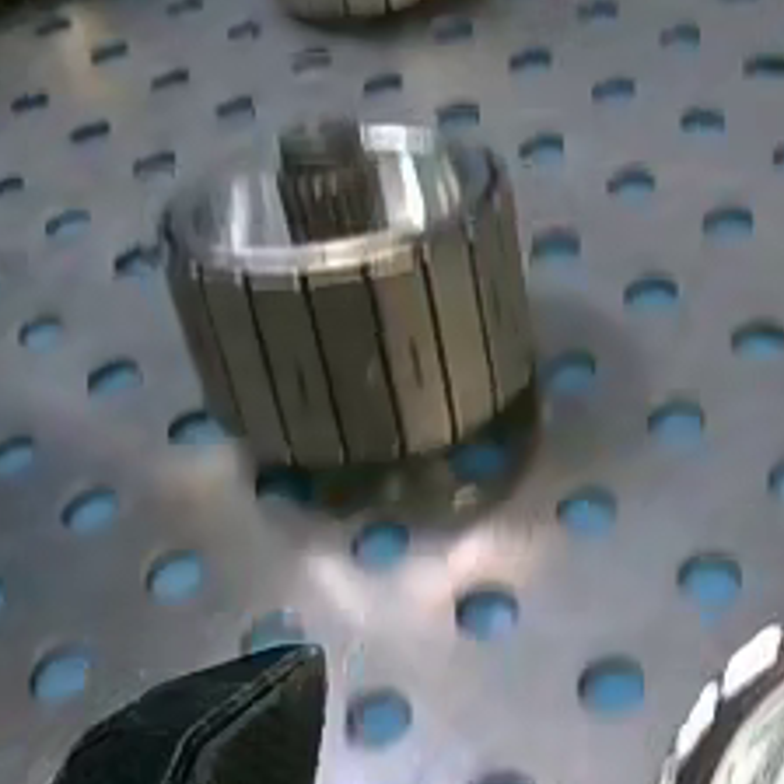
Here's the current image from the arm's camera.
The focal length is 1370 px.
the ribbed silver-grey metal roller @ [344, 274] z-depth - 13.1 centimetres.
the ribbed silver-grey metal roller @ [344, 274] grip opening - 3.5 centimetres.
